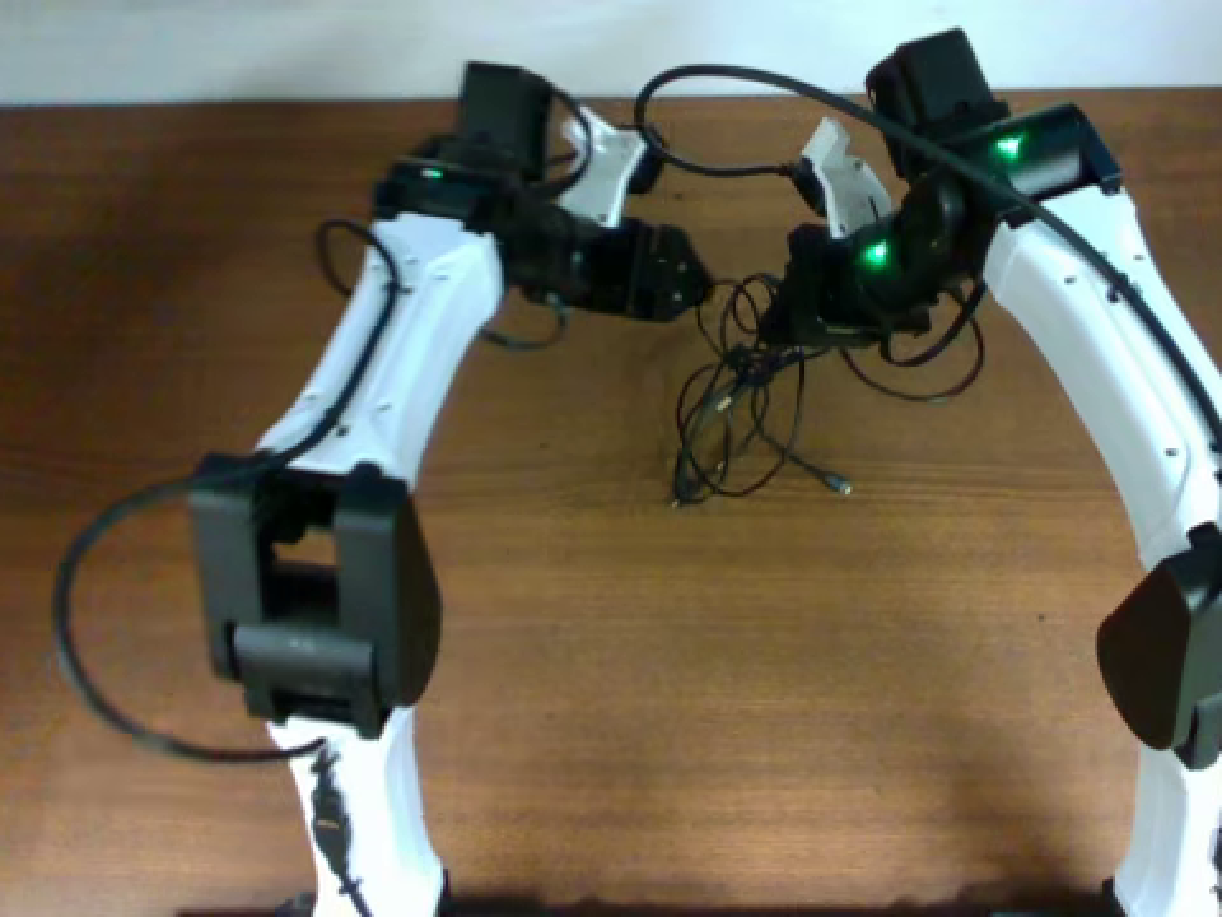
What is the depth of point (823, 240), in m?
0.708
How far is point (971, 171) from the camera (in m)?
0.560
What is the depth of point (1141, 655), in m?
0.519
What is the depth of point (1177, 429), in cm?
49.7
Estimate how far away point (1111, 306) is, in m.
0.523
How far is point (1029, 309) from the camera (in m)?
0.564
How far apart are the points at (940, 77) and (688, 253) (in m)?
0.236
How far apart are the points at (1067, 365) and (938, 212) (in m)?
0.101
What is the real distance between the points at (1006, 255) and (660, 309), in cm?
28.6
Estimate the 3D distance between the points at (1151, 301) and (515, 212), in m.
0.335
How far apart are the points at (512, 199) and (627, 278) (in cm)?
13.8
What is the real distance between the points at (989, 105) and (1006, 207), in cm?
10.8
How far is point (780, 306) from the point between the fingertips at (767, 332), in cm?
2.8
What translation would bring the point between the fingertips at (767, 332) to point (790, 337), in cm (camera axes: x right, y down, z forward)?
1.3, 0.7, -3.2
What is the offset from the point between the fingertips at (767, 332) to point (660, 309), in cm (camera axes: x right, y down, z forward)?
-7.3, -1.4, -1.5
